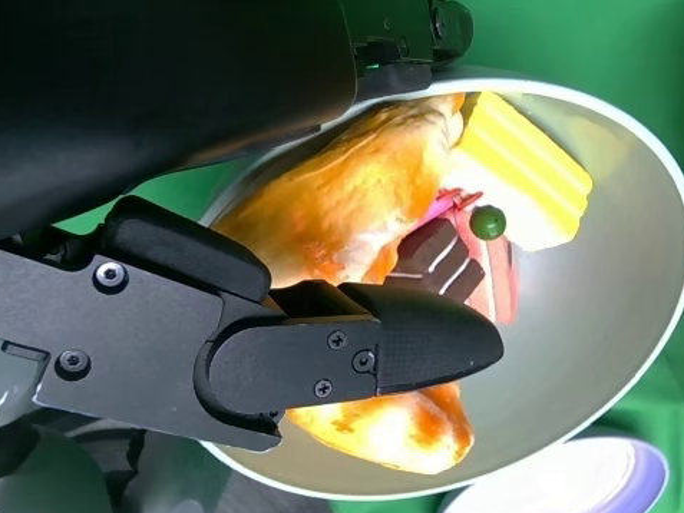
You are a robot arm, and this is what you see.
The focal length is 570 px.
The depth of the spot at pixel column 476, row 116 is 19.1 centimeters.
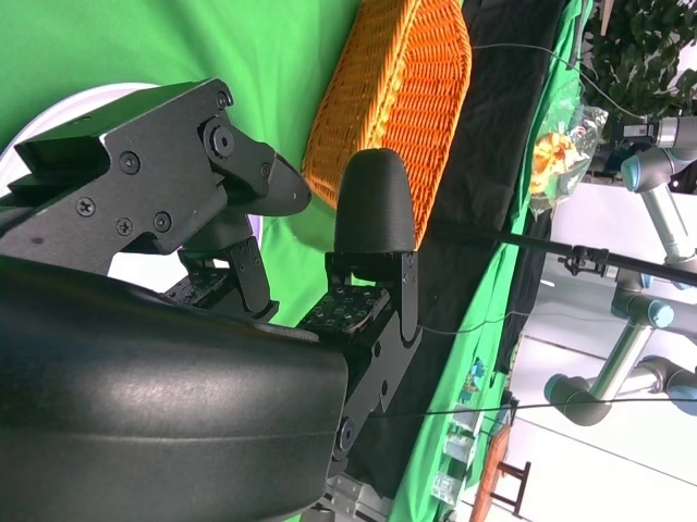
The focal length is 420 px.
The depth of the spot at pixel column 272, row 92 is 36.5 centimeters.
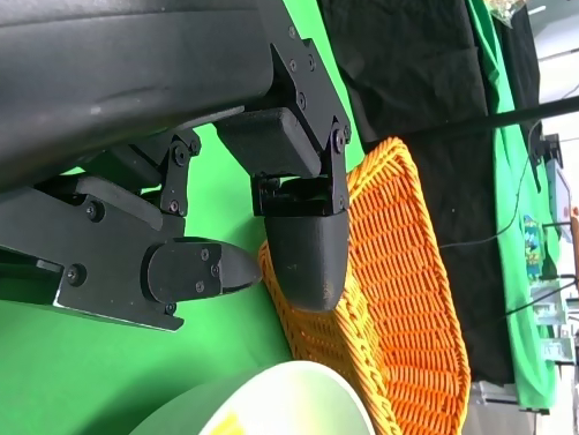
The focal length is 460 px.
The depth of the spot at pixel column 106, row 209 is 9.1 centimeters.
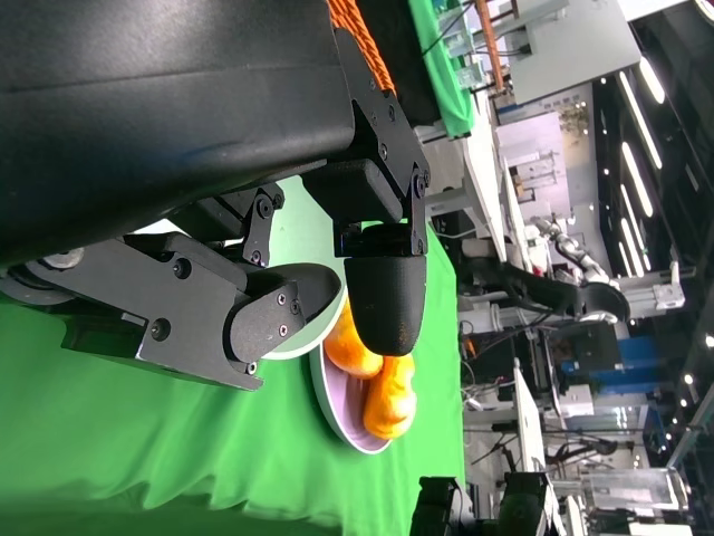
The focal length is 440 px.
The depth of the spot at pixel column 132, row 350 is 7.5 centimeters.
